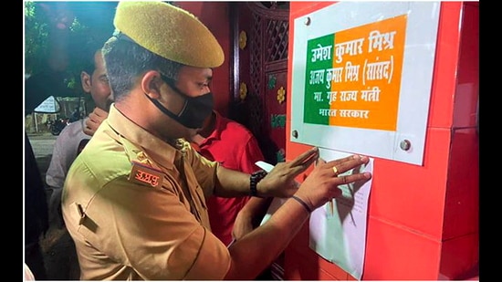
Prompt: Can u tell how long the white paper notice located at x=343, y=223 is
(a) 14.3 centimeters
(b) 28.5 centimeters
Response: b

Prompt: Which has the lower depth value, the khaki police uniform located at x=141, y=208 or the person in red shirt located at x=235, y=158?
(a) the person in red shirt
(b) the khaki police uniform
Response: b

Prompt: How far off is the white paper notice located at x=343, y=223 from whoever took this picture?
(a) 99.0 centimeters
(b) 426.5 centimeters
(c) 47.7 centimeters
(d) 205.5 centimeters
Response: a

